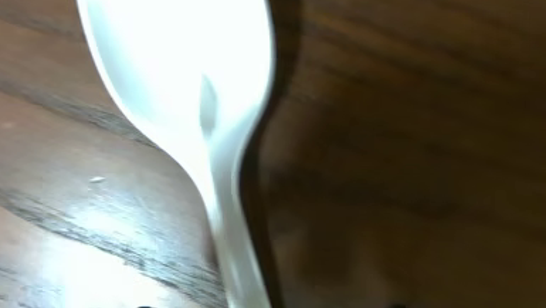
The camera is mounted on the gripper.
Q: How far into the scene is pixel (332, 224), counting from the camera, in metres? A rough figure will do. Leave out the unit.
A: 0.11
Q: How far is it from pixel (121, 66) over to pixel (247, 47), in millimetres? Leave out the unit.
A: 29
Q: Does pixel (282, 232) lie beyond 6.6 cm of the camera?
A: yes
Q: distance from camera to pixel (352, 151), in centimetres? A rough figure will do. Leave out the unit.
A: 11
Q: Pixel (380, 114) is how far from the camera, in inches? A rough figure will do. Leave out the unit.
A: 4
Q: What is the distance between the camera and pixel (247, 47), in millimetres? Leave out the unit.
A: 99
